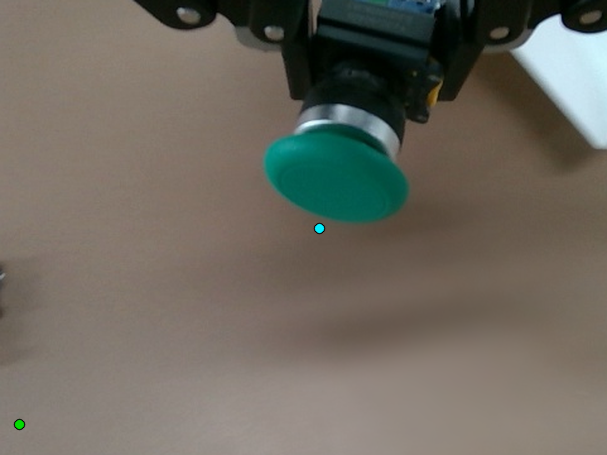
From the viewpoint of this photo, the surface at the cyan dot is fifteen inches away.
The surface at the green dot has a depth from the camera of fourteen inches.
